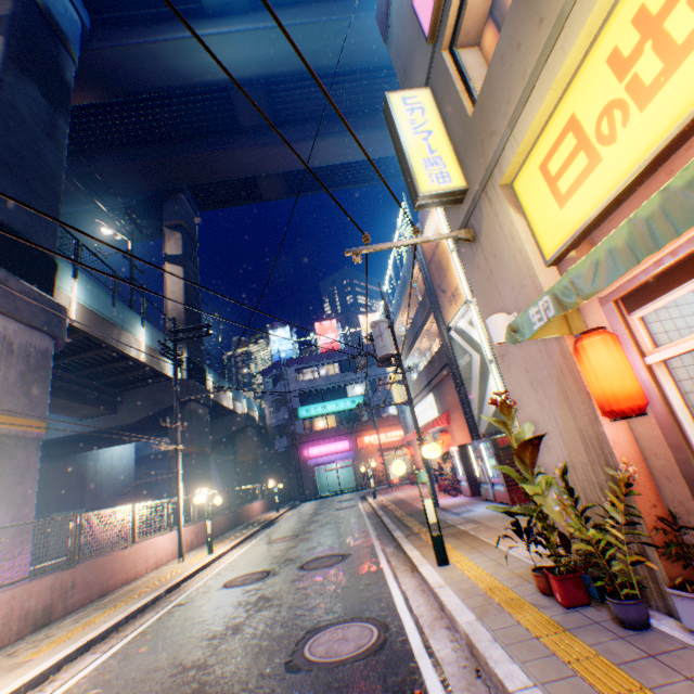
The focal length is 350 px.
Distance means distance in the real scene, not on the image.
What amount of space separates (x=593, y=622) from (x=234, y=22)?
2629cm

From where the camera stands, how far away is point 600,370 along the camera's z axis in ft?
12.1

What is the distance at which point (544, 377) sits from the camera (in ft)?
15.7

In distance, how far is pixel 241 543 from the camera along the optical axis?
15.5 metres

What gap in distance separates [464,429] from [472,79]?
13.3m

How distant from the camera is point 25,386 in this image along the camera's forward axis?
1012 cm

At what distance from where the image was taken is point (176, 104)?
2238 cm

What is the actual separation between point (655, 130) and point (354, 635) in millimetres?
6685

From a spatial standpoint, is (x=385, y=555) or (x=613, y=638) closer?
(x=613, y=638)

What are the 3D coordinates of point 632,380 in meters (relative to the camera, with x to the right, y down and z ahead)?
(2.93, 0.34, 3.56)

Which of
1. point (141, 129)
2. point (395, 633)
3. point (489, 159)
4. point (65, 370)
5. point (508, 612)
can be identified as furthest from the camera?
point (141, 129)

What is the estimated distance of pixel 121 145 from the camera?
24203 millimetres

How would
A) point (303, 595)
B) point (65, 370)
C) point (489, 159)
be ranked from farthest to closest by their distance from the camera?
point (65, 370), point (303, 595), point (489, 159)

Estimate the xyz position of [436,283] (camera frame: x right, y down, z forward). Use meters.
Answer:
(3.96, -2.81, 15.36)

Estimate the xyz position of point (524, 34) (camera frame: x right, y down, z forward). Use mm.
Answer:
(2044, -3606, 4000)

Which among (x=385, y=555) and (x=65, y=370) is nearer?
(x=385, y=555)

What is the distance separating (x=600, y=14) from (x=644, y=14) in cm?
50

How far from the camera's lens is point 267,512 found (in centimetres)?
2817

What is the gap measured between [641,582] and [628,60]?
5.15 metres

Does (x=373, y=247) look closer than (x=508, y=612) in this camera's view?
No

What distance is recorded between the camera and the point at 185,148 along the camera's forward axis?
24297 millimetres

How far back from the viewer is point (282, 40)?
18.9 metres

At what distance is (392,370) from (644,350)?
81.4ft
